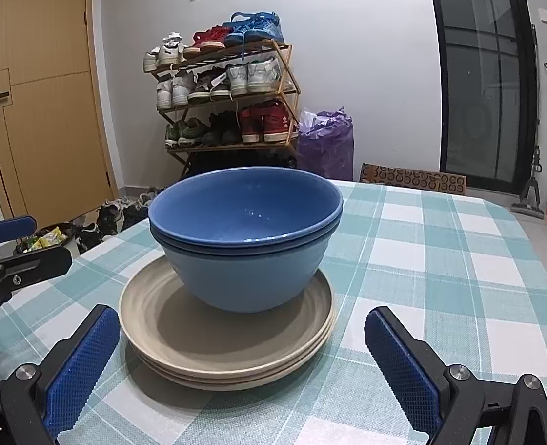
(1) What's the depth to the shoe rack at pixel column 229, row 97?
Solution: 116.7 cm
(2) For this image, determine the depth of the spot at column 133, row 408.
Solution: 17.8 cm
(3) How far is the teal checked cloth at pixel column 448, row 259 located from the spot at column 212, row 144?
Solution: 115.2 cm
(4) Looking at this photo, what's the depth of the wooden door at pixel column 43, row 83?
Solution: 135.9 cm
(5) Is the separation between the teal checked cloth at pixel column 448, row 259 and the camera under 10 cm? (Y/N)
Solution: N
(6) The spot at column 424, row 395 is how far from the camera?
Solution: 6.5 cm
